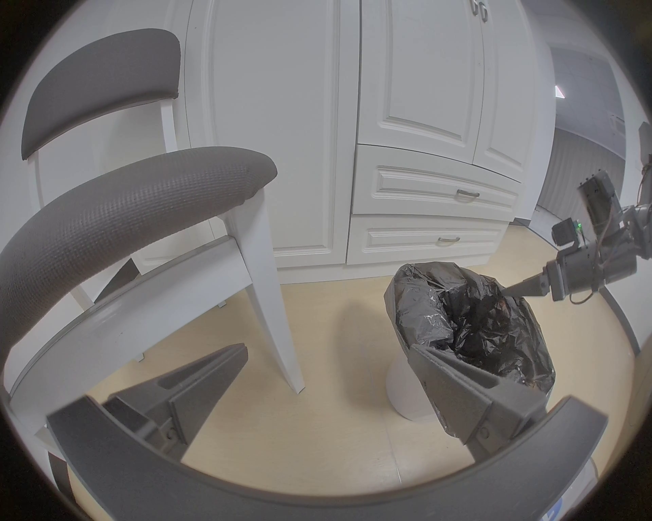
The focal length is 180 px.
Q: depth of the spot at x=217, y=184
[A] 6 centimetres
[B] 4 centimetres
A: [A] 6 centimetres
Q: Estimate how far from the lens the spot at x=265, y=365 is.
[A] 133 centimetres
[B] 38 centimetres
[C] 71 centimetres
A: [B] 38 centimetres
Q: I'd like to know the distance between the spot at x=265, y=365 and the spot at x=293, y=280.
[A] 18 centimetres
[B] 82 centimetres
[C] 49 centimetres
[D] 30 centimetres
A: [D] 30 centimetres
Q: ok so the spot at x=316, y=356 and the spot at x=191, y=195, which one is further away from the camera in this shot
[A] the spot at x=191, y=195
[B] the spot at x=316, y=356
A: [B] the spot at x=316, y=356
